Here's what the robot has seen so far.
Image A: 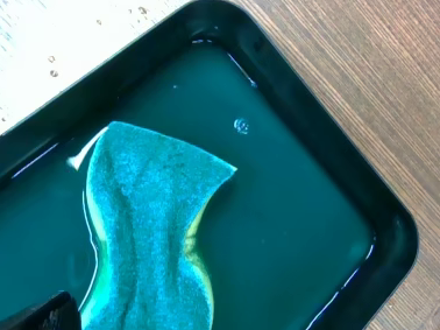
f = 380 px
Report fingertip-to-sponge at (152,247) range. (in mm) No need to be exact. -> 98
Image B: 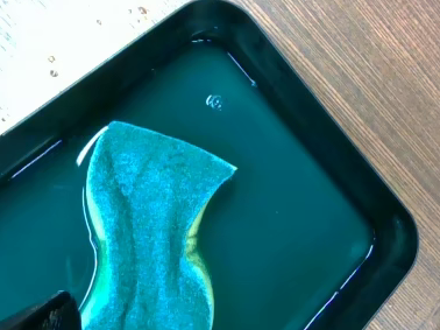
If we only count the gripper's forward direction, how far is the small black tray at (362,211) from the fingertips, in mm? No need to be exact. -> 138
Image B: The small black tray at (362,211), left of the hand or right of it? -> right
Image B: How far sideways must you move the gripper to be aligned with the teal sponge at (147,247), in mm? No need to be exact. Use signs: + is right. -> -56
